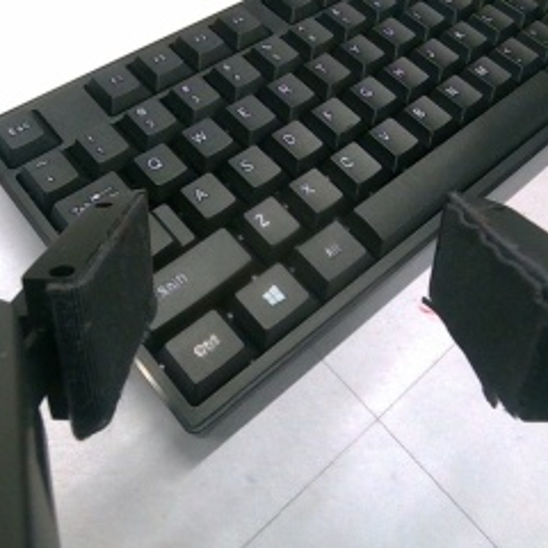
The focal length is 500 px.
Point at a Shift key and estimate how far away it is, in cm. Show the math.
Location: (195, 279)
Opposite edges: (172, 262), (206, 306)
Span in pixels = √((206 - 172)² + (306 - 262)²) = 56 px
Real span ≈ 1.6 cm
Depth = focal length · real span / span in pixels = 500 · 1.6 / 56 = 14.3 cm
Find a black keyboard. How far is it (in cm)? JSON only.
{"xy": [297, 122], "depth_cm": 17.1}
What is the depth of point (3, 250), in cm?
16.4
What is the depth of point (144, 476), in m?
0.132
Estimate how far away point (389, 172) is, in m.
0.170
